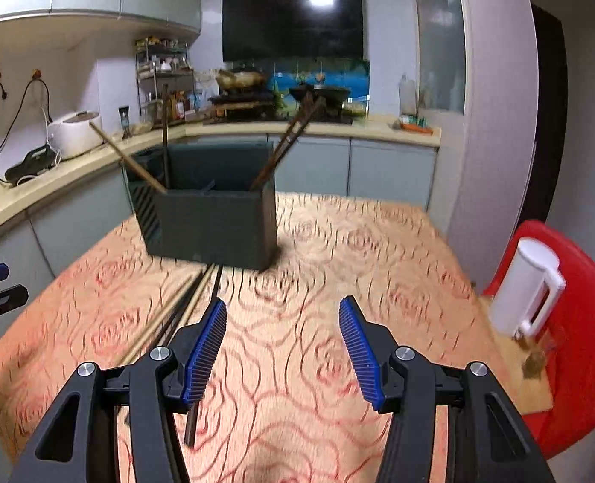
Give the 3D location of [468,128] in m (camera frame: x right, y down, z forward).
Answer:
(0.555, -0.358, 0.659)

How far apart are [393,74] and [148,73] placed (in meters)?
1.429

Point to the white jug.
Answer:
[531, 288]

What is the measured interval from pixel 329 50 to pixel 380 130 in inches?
25.19

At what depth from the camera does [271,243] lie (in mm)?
367

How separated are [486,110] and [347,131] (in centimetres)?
57.8

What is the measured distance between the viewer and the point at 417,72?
47.51 inches

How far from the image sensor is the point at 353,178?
1.112 metres

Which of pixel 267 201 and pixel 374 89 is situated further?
pixel 374 89

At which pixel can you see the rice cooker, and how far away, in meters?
[76,131], 0.754 meters

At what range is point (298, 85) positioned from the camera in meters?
1.109

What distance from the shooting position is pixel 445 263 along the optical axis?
1.206 feet

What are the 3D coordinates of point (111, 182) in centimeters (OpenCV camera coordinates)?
(-66.9, -21.5, 75.8)

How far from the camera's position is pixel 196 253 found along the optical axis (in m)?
0.357

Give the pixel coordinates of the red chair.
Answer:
[584, 343]

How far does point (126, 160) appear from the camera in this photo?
277mm

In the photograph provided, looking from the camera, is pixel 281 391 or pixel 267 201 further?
pixel 267 201

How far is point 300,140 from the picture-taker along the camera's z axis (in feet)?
3.517

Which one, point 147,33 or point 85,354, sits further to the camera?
point 147,33

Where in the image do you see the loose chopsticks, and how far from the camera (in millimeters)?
[183, 305], 290 millimeters

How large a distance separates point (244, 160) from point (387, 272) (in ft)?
0.801
